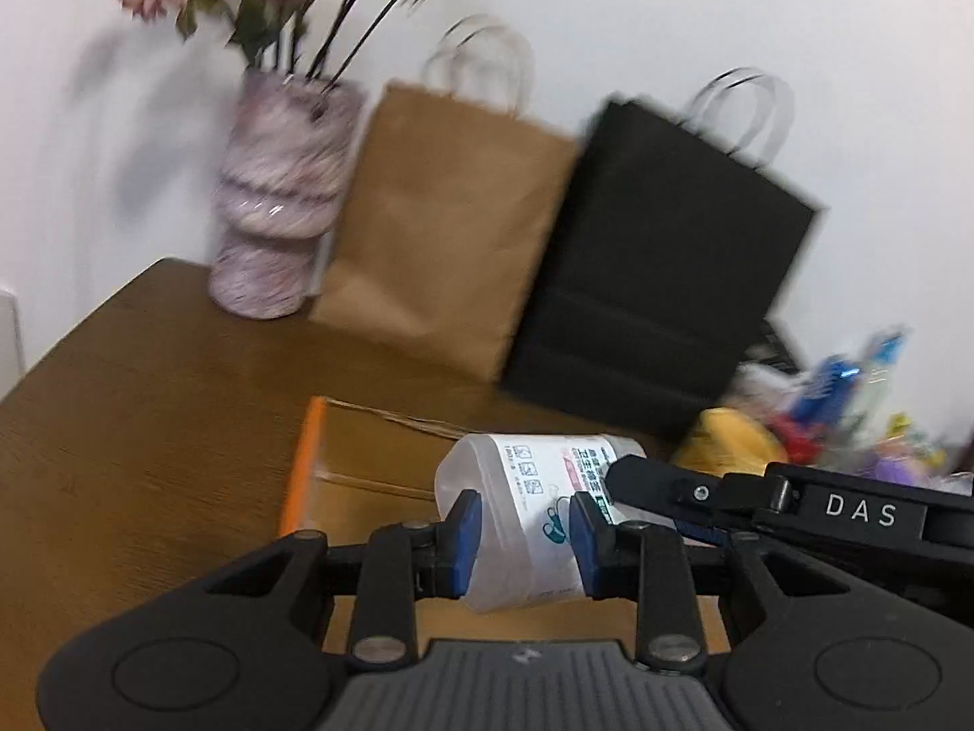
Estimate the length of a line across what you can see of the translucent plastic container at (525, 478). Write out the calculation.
Real size ≈ 5.6 cm
Opposite edges: (530, 436), (576, 596)
Apparent size = √((576 − 530)² + (596 − 436)²) = 166 px
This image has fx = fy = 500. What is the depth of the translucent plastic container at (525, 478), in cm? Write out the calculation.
Depth = focal length × real size ÷ apparent size = 500 × 5.6 ÷ 166 = 16.9 cm
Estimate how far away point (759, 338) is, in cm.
54.6
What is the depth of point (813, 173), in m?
0.560
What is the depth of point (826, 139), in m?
0.534
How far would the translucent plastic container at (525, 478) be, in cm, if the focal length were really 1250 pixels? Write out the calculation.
Depth = focal length × real size ÷ apparent size = 1250 × 5.6 ÷ 166 = 42.2 cm
